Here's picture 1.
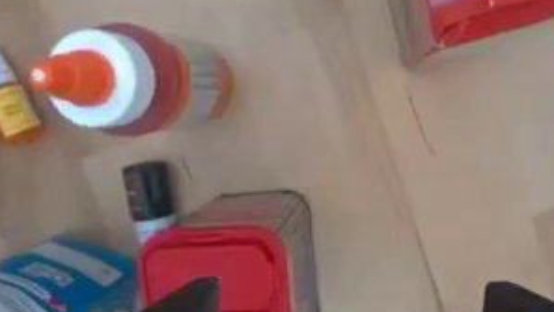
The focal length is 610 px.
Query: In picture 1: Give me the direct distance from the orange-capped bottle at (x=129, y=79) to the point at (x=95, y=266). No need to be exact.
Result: 111 millimetres
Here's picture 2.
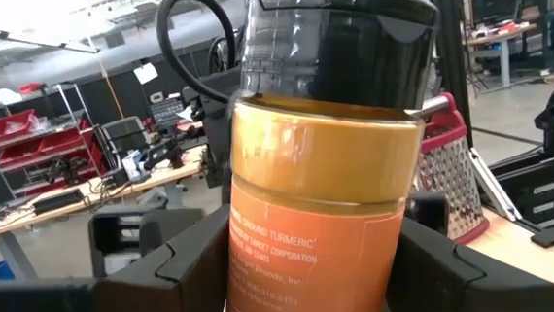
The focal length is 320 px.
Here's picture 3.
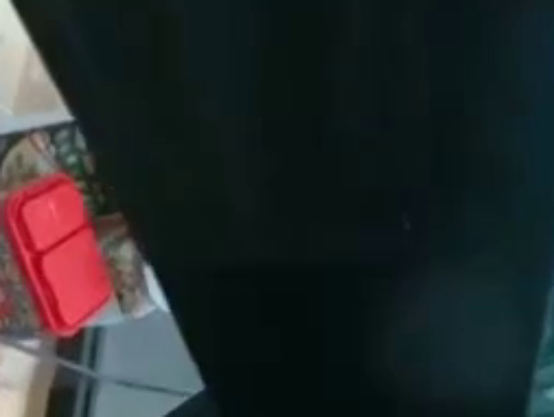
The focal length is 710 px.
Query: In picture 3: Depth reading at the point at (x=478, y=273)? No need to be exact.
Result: 51 millimetres
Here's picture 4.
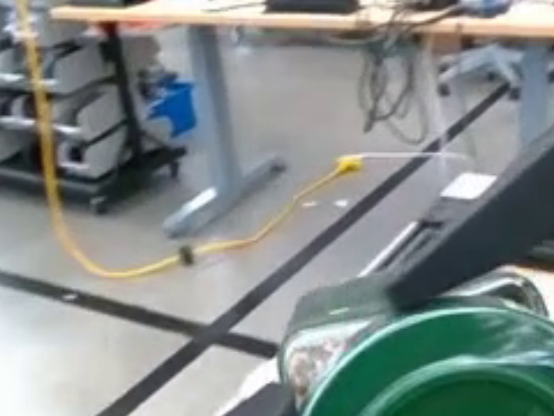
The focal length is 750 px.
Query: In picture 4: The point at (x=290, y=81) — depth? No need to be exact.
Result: 4462 millimetres
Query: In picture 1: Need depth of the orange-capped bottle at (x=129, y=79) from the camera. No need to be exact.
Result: 171 millimetres
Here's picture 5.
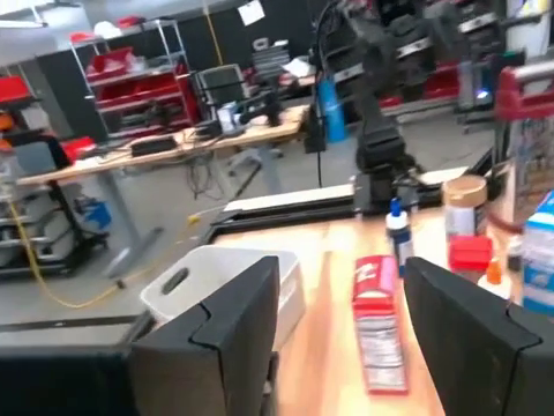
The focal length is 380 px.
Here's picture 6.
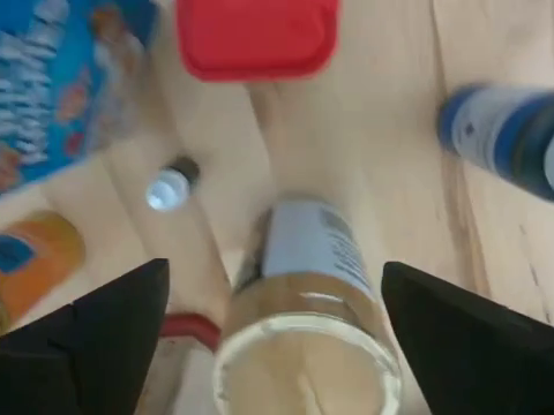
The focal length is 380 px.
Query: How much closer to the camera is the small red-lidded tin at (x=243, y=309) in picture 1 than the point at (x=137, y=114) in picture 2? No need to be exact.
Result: 4381 millimetres
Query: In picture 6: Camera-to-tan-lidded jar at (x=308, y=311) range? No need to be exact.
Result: 108 millimetres
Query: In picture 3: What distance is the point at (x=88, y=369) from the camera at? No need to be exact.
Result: 435 millimetres
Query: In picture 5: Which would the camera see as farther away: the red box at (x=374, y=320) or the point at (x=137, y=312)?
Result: the point at (x=137, y=312)
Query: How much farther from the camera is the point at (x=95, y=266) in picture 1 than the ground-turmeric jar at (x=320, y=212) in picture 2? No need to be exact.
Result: 187 millimetres
